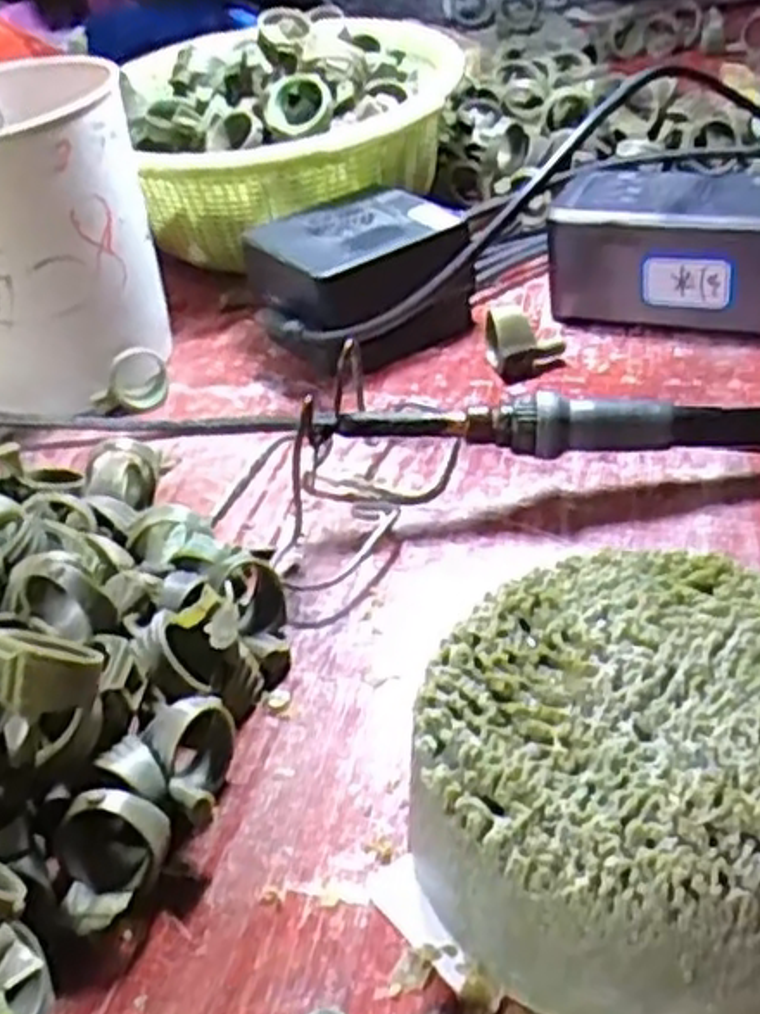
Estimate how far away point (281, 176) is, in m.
0.49
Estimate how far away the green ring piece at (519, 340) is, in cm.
42.4
